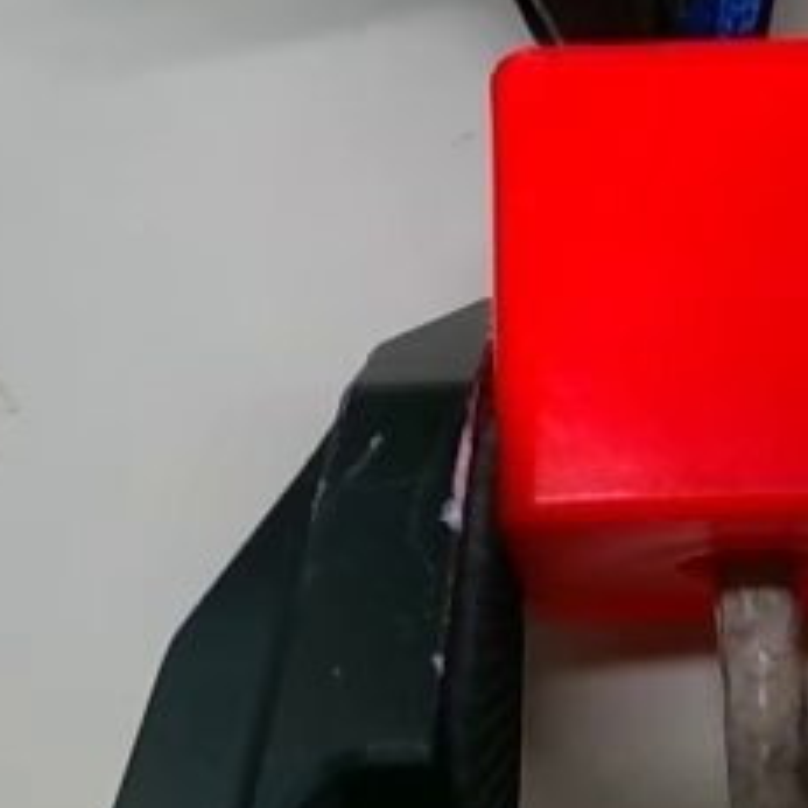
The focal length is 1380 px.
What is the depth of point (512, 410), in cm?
7.5
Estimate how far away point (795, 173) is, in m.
0.08
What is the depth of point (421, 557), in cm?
6.7
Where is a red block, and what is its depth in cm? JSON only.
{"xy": [753, 295], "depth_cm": 7.7}
